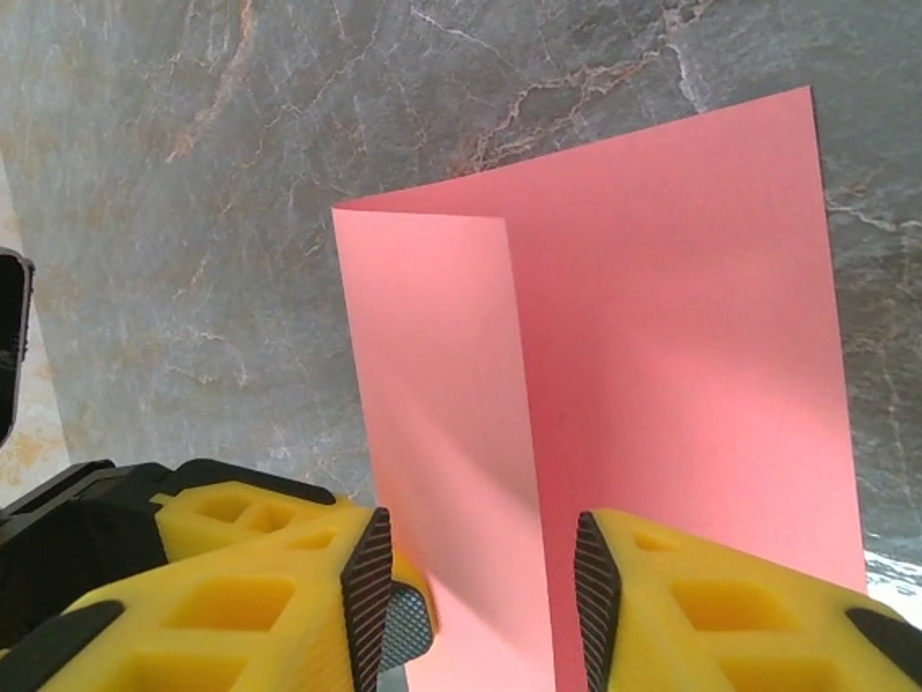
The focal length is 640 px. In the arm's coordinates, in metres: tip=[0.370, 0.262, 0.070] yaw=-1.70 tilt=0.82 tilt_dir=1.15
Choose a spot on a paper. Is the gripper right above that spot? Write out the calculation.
Paper: at (593, 325)
Where the gripper would land: (655, 434)
Offset right in the image ≈ -0.016 m
Offset up in the image ≈ 0.019 m
Image right, in the arm's axes = (cos(yaw), sin(yaw)) = (cos(-1.70), sin(-1.70)) = (-0.129, -0.992)
Image up, in the arm's axes = (-sin(yaw), cos(yaw)) = (0.992, -0.129)
Move = offset right * image right + offset up * image up = -0.016 * (-0.129, -0.992) + 0.019 * (0.992, -0.129) = (0.021, 0.013) m
New position = tip + move = (0.370, 0.262) + (0.021, 0.013) = (0.391, 0.275) m
Distance to move = sqrt(0.021^2 + 0.013^2) = 0.025 m
Lined up (within 0.02 m)? 0.025 >= 0.02, so no
